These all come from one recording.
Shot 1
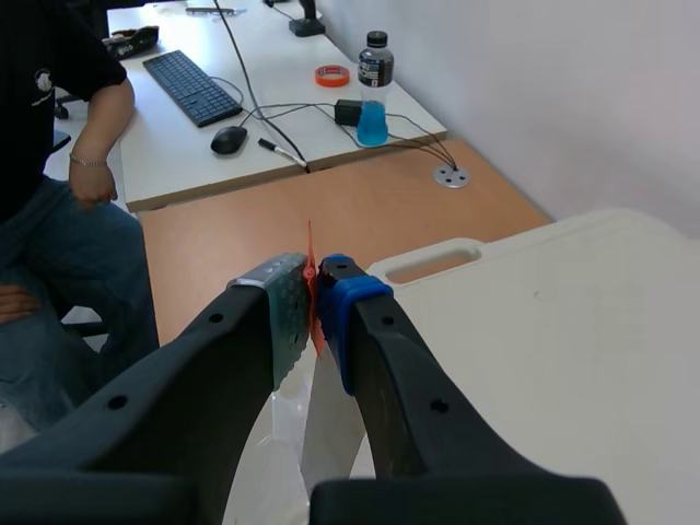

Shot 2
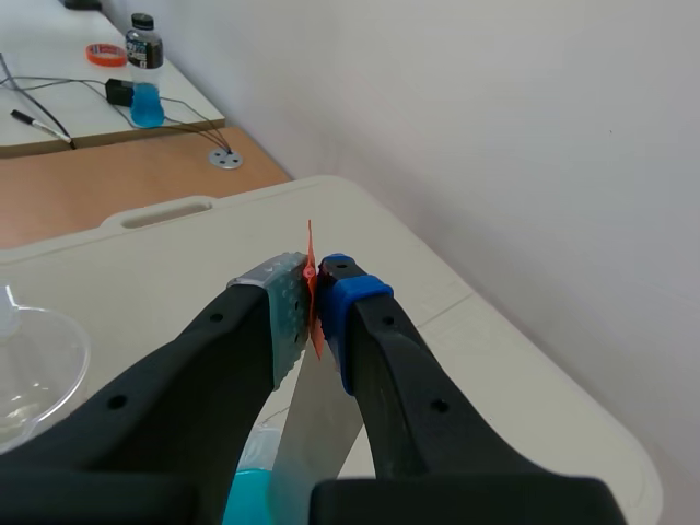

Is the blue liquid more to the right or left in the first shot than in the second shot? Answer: right
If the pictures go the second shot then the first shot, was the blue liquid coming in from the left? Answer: yes
